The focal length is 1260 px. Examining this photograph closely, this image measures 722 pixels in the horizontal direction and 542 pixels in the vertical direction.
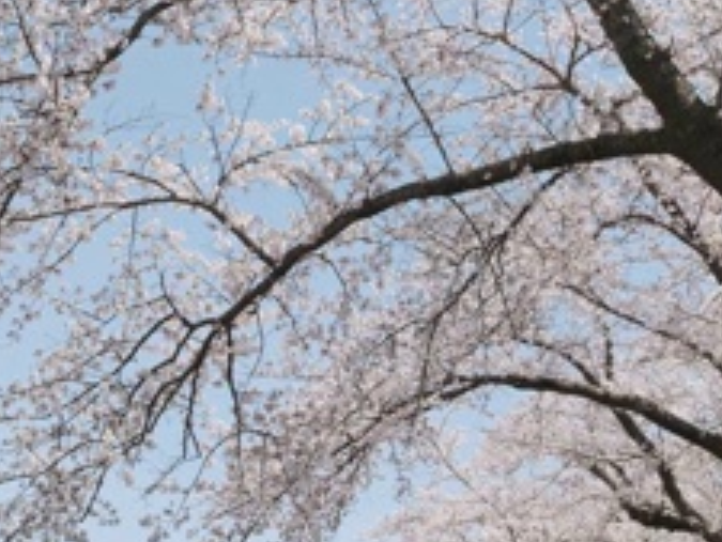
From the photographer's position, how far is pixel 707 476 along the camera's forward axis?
58.5 feet

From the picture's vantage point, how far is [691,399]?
1731 centimetres

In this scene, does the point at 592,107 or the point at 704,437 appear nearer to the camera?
the point at 592,107

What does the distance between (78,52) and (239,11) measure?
57.4 inches

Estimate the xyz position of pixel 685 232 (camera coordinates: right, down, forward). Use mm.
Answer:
(2950, -367, 11687)

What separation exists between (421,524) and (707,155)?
1636 centimetres

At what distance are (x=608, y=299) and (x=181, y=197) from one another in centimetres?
767

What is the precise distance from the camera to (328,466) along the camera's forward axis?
10754mm

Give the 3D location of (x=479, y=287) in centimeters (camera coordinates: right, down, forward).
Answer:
(93, 12, 1004)

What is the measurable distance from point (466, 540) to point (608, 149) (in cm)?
1537

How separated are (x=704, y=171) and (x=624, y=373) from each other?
914 cm

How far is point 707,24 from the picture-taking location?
9.81 meters

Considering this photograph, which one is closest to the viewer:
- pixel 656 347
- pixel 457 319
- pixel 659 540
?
pixel 457 319

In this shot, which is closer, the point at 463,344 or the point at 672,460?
the point at 463,344

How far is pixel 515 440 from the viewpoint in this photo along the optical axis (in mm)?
17705

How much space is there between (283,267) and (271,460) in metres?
2.84

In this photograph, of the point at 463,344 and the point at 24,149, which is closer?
the point at 24,149

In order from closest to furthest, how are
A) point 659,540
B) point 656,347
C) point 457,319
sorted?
point 457,319 → point 656,347 → point 659,540

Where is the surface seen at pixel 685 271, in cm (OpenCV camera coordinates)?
(344, -2, 1366)

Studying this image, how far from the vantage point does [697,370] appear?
1595 centimetres

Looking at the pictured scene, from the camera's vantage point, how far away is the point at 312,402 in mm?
10487

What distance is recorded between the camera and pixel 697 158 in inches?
263

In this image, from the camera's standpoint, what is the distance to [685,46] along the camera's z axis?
1019 centimetres
